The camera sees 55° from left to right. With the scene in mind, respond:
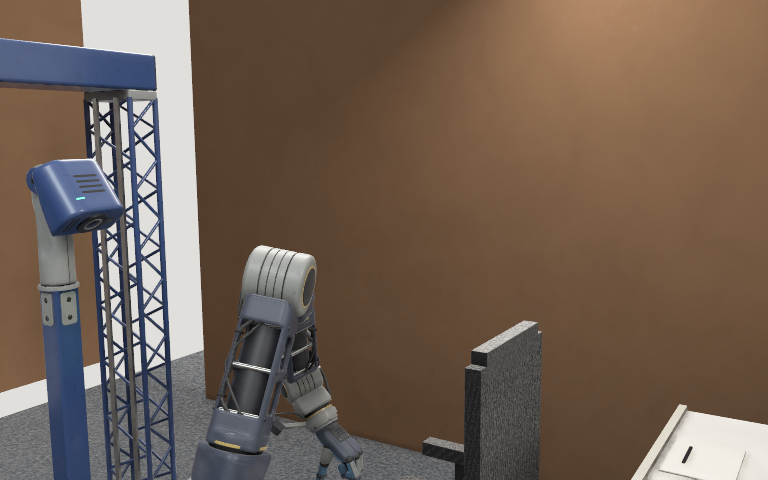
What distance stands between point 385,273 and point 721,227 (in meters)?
1.804

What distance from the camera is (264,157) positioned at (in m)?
4.638

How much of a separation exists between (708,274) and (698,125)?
67.0 cm

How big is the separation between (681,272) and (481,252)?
1.004 metres

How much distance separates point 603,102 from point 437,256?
3.932 feet

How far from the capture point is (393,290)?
4.241 m

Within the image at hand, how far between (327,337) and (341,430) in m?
3.199

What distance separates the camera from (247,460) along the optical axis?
1.044m

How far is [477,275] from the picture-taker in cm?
394.2

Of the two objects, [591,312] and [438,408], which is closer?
[591,312]

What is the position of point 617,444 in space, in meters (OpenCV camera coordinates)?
(1.156, 1.012, 3.644)

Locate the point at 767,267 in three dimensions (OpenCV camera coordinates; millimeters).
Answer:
(1662, 119, 3190)

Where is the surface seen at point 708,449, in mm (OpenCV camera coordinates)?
(1092, 705, 2478)

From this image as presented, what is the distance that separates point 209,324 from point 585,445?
2647 mm

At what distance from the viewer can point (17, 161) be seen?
533.9 cm

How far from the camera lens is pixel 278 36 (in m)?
4.461

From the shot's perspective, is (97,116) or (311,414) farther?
(311,414)

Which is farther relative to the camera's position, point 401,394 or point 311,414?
point 401,394

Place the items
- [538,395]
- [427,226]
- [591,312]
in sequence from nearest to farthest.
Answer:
[538,395], [591,312], [427,226]

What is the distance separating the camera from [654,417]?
3.530 m

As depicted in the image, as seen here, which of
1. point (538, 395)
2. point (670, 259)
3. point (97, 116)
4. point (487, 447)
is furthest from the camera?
point (670, 259)

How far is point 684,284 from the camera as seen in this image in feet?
11.097

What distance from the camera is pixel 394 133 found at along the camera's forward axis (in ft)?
13.481
